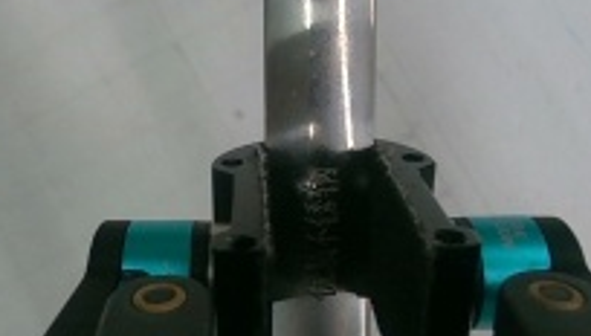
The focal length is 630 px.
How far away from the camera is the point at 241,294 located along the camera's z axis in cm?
7.4

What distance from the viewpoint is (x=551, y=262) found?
8.1cm

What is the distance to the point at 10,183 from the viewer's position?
175mm

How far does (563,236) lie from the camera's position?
0.08 m

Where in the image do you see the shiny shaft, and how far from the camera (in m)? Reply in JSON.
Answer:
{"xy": [320, 99], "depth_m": 0.103}

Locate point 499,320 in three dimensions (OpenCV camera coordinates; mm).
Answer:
(23, 17, 72)

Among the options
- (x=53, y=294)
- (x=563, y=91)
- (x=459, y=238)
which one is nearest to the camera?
(x=459, y=238)

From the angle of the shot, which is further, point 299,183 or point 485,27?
point 485,27

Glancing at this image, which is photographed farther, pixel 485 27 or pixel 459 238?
pixel 485 27

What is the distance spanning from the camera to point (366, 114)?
10.7cm

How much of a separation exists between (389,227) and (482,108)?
0.358 feet

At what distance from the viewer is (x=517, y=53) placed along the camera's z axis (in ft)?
0.63

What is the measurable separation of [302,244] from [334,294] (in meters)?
0.01

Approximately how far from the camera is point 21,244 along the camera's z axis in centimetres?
17.3

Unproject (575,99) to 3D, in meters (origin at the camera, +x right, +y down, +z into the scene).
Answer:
(0.082, -0.020, 0.192)

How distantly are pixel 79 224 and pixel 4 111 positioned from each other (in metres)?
0.04

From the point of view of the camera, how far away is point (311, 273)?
0.346 feet
